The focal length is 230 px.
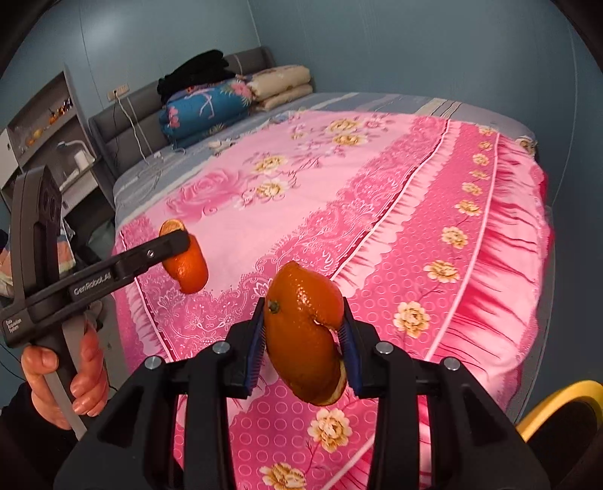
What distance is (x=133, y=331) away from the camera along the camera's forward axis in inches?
12.96

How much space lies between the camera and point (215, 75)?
119.9 centimetres

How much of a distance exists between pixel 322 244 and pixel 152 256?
0.298m

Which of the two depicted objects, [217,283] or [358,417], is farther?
[217,283]

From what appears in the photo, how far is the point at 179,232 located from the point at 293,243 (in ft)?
0.881

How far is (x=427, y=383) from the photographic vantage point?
61 mm

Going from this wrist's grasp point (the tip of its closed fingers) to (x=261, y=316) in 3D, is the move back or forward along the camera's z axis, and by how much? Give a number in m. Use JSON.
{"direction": "back", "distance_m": 0.028}

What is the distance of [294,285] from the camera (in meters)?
0.094

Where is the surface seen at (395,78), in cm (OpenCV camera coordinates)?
(64.7, -116.4, 121.8)

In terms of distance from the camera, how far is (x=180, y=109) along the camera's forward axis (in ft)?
3.555

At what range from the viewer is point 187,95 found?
1129 millimetres

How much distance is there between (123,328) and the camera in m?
0.356

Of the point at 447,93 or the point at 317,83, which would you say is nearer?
the point at 447,93

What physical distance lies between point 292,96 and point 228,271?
1.717 m

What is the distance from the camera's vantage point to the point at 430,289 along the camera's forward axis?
0.936ft

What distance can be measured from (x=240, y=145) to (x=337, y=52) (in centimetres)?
131.2

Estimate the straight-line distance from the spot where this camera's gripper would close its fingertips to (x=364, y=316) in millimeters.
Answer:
184

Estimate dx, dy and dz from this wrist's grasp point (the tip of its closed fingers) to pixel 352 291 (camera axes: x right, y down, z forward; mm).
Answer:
(70, 30, 194)

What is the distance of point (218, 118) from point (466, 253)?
5.038 ft

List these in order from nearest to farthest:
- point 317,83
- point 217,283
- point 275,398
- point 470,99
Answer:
point 275,398 → point 217,283 → point 470,99 → point 317,83

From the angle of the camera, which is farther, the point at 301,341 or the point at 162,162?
the point at 162,162

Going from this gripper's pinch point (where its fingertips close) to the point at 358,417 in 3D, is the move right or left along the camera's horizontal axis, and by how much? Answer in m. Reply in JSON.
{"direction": "right", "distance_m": 0.059}

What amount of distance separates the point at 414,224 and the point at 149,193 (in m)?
1.063

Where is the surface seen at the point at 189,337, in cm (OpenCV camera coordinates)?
(-17.7, 14.4, 31.1)

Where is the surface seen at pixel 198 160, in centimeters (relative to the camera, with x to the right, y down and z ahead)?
(-51.6, -41.6, 100.1)

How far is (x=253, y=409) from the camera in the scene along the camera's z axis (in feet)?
0.714

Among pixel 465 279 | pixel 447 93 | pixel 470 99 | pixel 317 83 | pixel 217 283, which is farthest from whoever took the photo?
pixel 317 83
